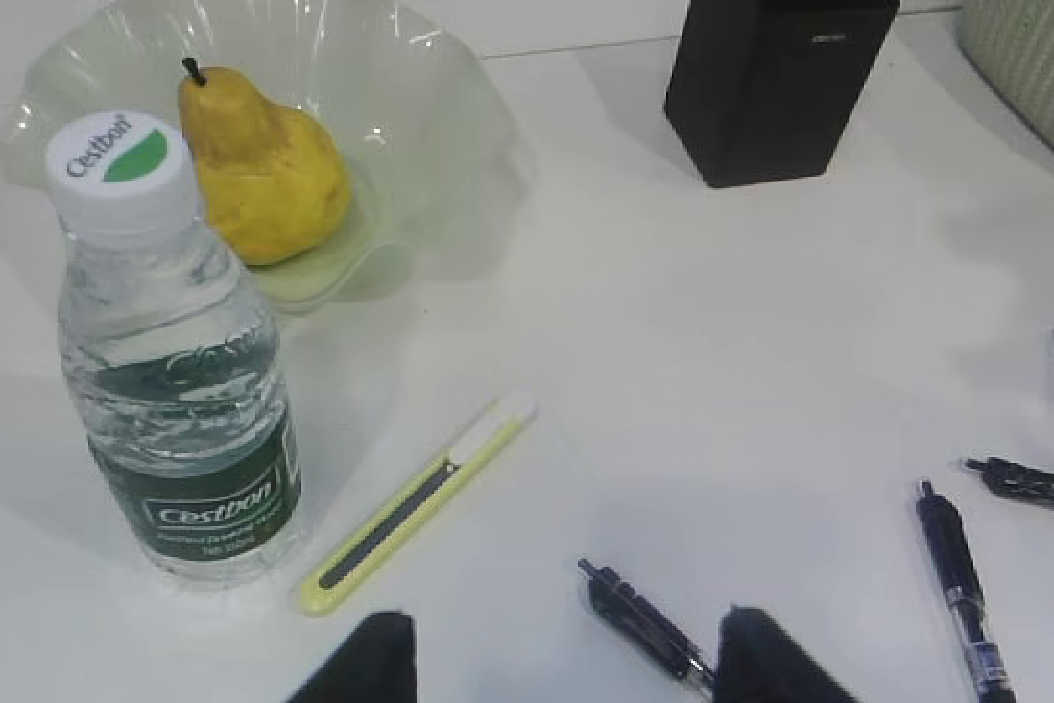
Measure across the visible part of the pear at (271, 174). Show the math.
True size ≈ 7.4 cm
Edge pixels: (246, 80), (293, 254)
Size in the image = √((293 − 246)² + (254 − 80)²) = 180 px
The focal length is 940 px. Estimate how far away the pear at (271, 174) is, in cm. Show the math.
Depth = focal length × true size / size in the image = 940 × 7.4 / 180 = 38.6 cm
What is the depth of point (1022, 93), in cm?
58.0
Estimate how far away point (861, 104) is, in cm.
58.1
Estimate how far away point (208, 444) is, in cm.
27.9
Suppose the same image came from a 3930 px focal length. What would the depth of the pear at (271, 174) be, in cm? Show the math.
Depth = focal length × true size / size in the image = 3930 × 7.4 / 180 = 161.6 cm
